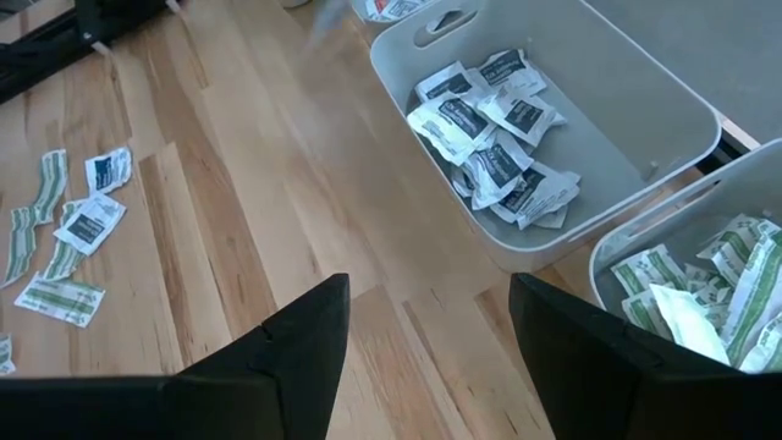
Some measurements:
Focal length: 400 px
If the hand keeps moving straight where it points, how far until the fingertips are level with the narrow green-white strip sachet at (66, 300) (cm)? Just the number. 21.5
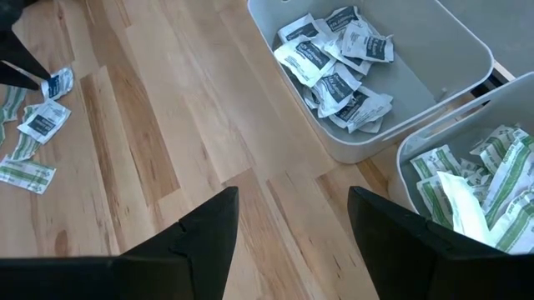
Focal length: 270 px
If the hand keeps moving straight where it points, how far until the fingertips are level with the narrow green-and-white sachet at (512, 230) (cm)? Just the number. 6.2
